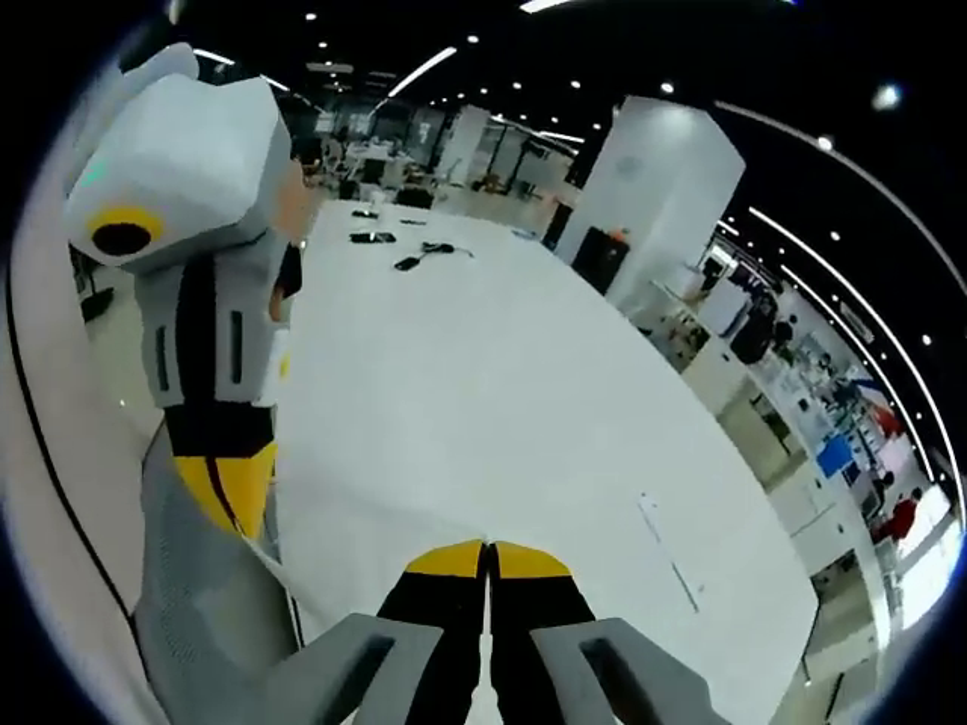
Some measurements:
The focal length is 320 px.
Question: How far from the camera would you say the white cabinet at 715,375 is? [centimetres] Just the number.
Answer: 192.9

